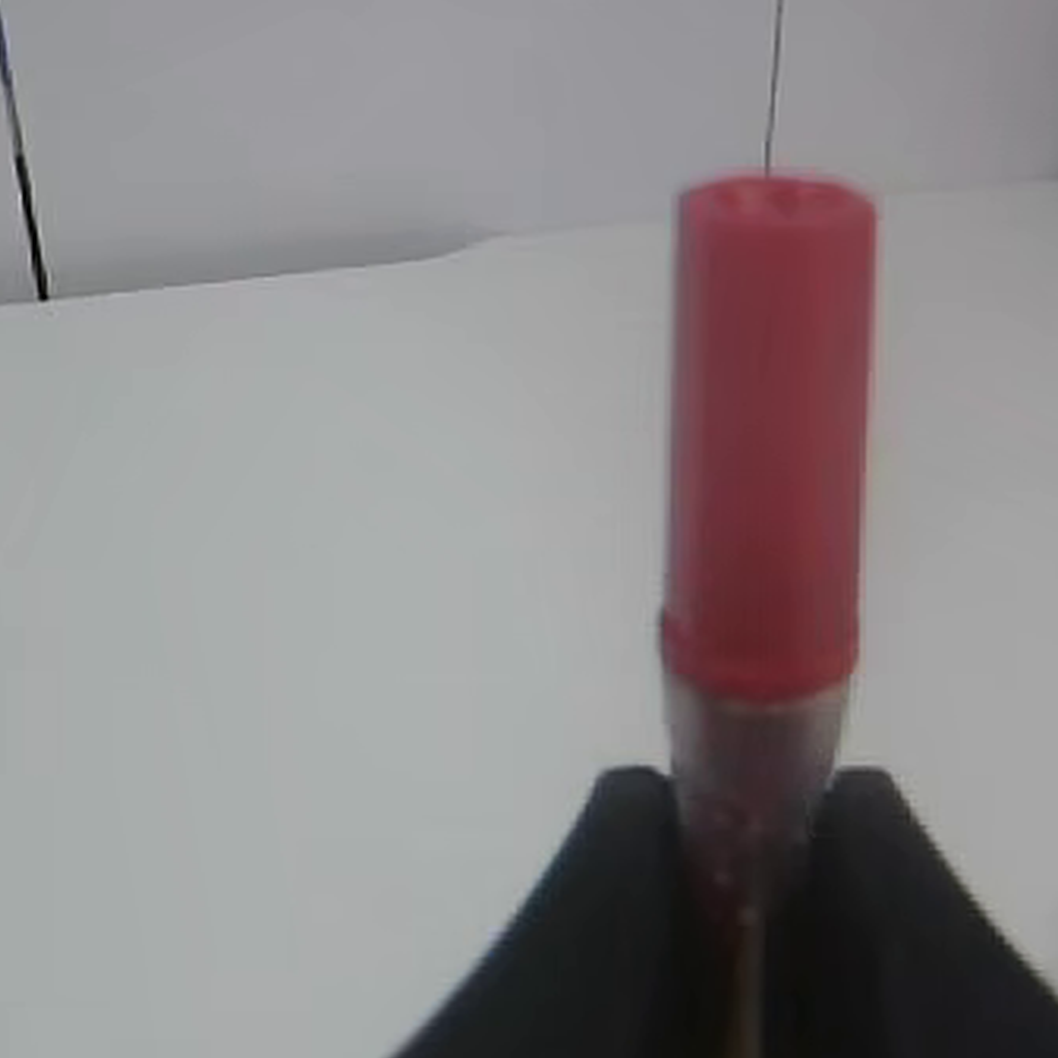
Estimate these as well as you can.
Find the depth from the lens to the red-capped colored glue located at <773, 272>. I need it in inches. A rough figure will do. Roughly 4 inches from the viewpoint.
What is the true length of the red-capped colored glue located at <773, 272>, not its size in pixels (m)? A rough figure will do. I'd put the red-capped colored glue located at <773, 272> at 0.03 meters.
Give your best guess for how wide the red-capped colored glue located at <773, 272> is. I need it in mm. About 13 millimeters.
